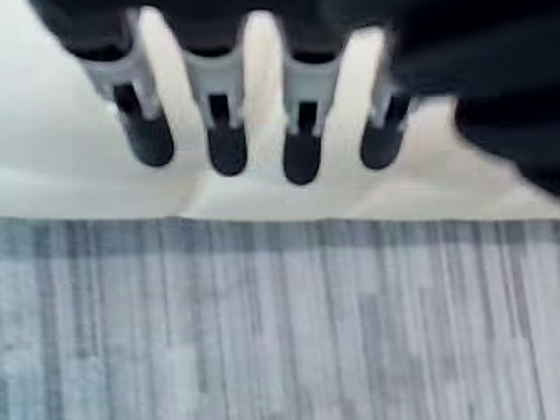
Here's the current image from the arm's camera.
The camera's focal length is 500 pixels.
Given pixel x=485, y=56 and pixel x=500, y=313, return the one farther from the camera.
Pixel x=500, y=313
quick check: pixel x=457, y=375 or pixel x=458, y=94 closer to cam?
Pixel x=458, y=94
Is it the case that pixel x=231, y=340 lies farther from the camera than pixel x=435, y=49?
Yes
